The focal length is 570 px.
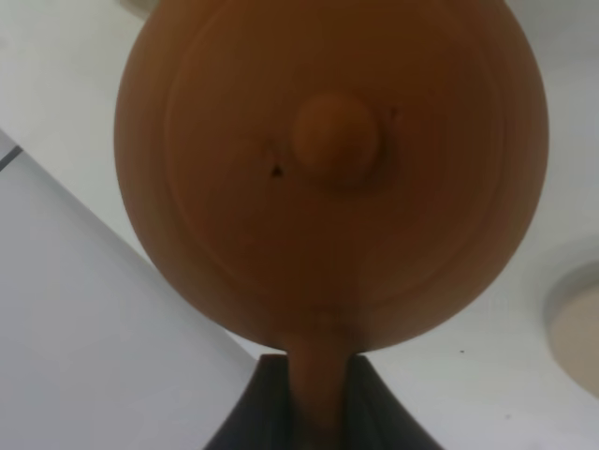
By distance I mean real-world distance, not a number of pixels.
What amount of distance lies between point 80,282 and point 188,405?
111 millimetres

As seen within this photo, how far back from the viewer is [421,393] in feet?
1.186

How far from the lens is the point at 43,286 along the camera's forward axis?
347mm

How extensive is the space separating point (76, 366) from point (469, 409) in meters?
0.247

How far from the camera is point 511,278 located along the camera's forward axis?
25.6 cm

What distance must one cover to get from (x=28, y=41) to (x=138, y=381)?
0.218 metres

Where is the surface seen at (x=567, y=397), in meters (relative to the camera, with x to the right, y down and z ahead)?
(0.144, 0.094, 0.307)

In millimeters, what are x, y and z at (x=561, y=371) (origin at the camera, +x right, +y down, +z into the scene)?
(133, 76, 291)

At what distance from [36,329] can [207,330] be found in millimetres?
104

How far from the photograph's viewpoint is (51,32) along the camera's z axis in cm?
24.8

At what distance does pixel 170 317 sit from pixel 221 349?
0.142 ft

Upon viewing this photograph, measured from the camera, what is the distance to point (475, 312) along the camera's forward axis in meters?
0.281

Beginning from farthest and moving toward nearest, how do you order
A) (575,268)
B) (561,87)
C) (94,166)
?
1. (94,166)
2. (575,268)
3. (561,87)

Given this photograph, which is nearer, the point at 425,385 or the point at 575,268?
the point at 575,268

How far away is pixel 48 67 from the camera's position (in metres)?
0.267

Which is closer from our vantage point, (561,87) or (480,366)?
(561,87)

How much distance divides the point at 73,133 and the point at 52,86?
0.093 ft

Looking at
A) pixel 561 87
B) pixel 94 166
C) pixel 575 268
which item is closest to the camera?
pixel 561 87

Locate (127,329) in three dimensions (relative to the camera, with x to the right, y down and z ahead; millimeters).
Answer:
(-109, 68, 366)

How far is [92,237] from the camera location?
0.347 meters

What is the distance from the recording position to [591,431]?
323mm

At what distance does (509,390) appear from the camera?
32.3cm
